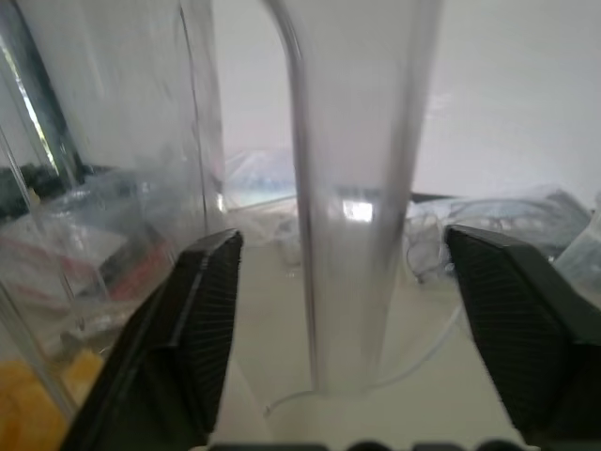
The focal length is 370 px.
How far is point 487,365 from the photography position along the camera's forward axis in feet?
0.26

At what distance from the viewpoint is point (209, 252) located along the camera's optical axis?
7.7cm

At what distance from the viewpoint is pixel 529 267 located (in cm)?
7.1

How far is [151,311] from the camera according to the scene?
0.06 m

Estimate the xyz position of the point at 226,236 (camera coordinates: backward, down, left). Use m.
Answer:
(-0.094, 0.003, 0.018)

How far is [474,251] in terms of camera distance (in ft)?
0.28

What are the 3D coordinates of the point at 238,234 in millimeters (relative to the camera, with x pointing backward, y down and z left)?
(-101, 3, 16)

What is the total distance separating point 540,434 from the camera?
0.07 meters

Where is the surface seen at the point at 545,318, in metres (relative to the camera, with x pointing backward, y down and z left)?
(-0.063, 0.016, -0.042)

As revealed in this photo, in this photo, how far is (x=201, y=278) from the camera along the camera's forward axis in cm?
6.9

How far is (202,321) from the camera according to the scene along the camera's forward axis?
0.222 ft

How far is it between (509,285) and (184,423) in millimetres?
67

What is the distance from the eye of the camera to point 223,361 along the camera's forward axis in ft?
0.25
